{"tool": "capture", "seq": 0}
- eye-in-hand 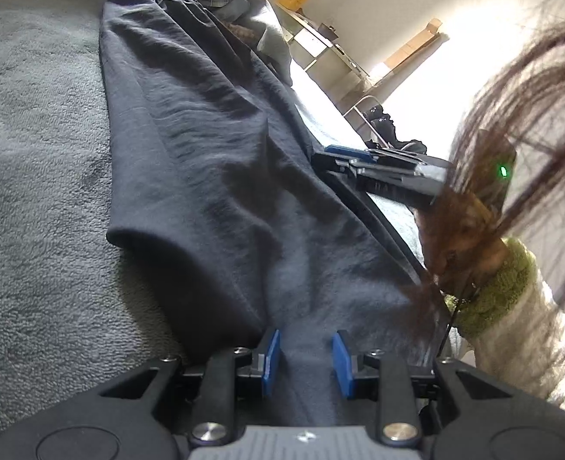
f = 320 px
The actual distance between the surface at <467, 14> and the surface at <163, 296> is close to 2.454 m.
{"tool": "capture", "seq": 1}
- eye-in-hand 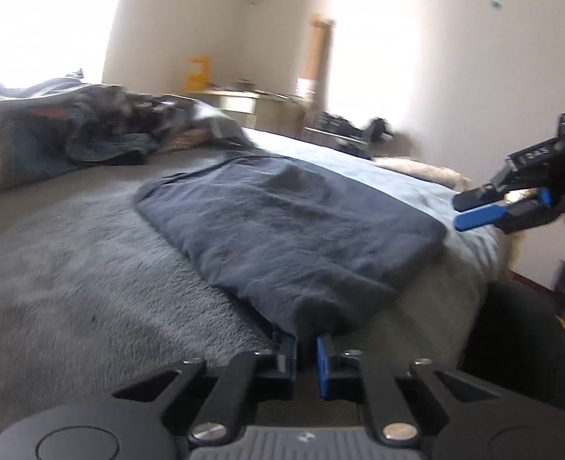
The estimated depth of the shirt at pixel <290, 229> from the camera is 0.261 m.
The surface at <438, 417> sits 0.060 m from the camera.
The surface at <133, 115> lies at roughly 0.634 m from the camera.
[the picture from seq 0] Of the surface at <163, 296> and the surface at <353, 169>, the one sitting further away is the surface at <353, 169>.
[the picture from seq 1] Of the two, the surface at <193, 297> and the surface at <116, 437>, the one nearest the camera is the surface at <116, 437>.
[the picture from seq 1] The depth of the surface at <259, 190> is 0.309 m.
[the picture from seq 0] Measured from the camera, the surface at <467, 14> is 1.559 m away.
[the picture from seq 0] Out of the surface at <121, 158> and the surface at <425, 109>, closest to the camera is the surface at <121, 158>.
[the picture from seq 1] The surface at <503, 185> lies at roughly 0.225 m from the camera.
